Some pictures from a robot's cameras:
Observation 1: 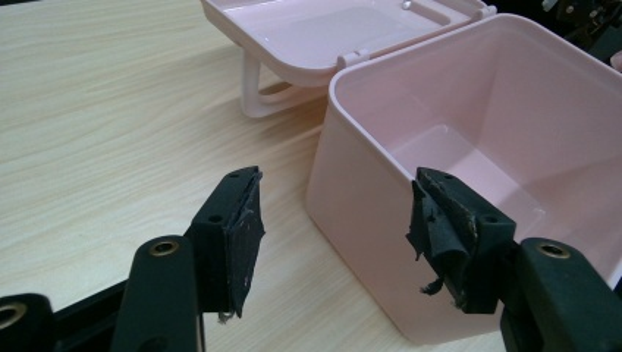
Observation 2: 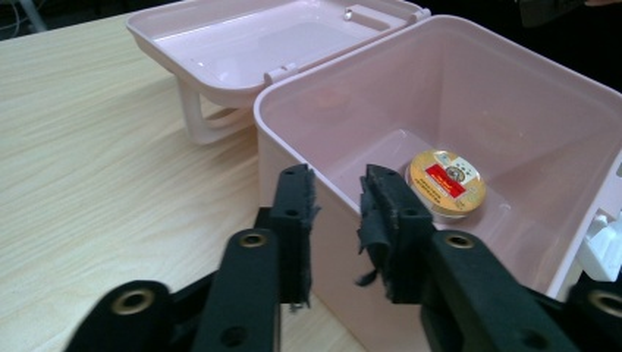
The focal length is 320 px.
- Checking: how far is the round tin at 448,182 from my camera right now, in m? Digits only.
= 0.284
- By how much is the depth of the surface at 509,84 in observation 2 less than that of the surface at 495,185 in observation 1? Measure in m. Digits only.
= 0.062
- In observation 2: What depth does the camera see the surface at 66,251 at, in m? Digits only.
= 0.233
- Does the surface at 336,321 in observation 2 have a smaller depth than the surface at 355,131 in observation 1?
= no
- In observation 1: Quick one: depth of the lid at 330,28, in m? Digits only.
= 0.291
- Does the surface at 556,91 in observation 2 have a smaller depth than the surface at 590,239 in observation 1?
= yes
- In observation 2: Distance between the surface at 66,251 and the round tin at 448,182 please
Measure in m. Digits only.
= 0.311
